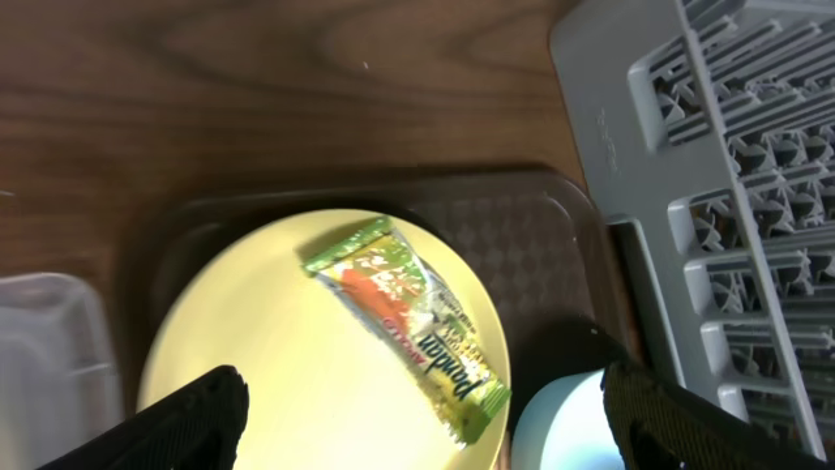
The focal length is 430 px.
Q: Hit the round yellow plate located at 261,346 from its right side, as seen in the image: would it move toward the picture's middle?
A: no
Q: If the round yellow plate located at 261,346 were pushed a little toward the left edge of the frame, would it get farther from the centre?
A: yes
